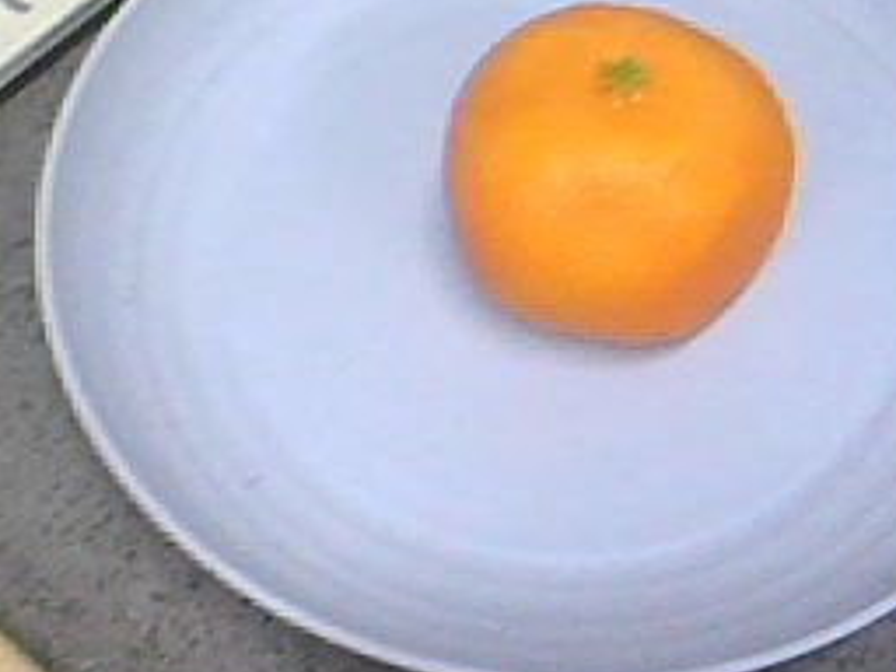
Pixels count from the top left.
[INFO] grip width for the orange at <621, 148>: 69 mm.
[INFO] viewer distance to the orange at <621, 148>: 330 mm.
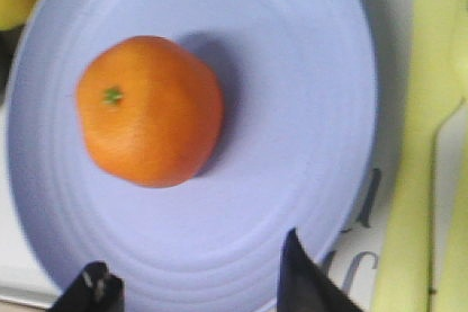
[INFO] viewer distance to the orange at <150, 101>: 234 mm.
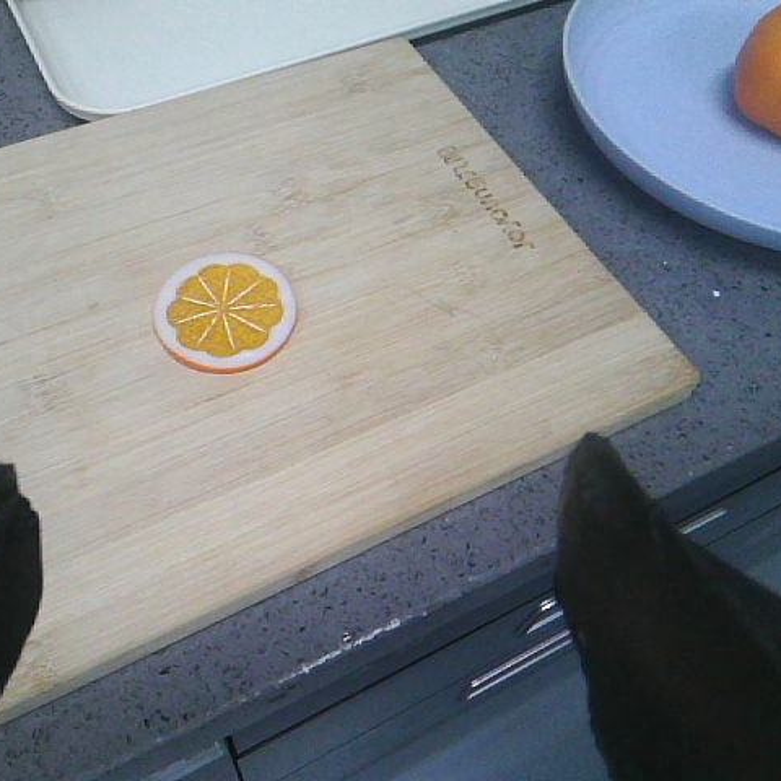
[INFO] viewer distance to the plate at <648, 64>: 428 mm.
